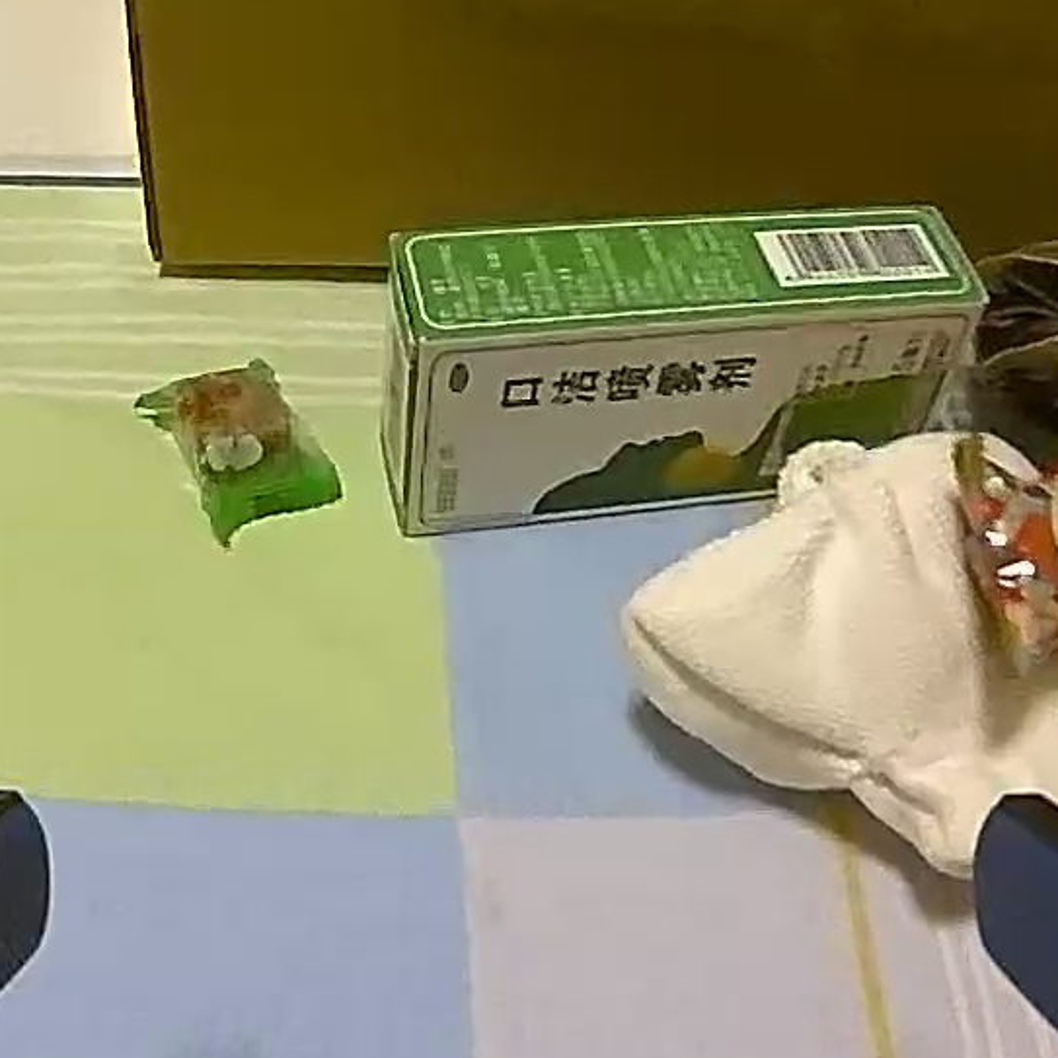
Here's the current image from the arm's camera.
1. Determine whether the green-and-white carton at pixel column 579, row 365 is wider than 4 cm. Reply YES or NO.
YES.
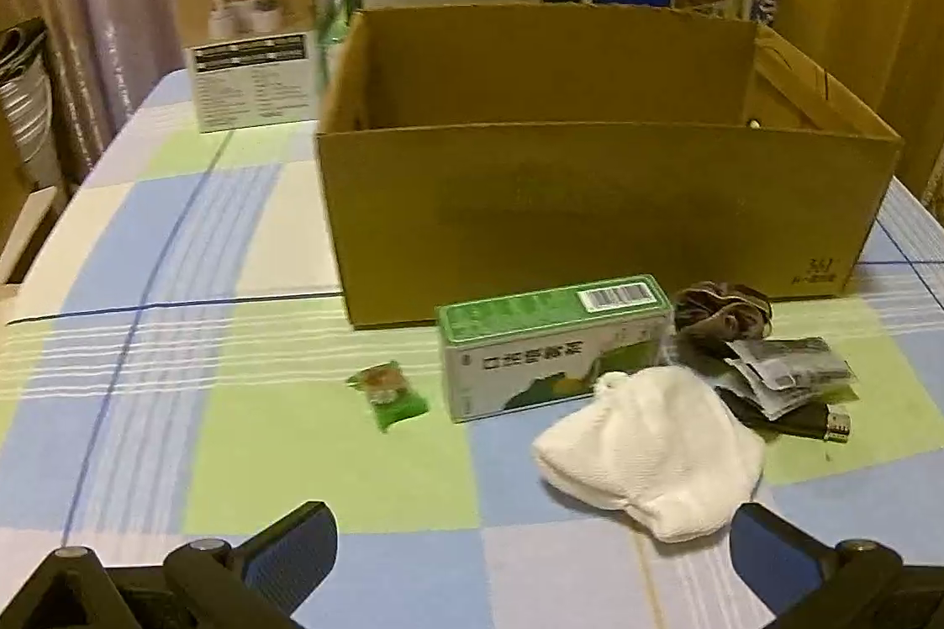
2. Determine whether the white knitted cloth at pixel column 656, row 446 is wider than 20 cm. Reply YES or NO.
NO.
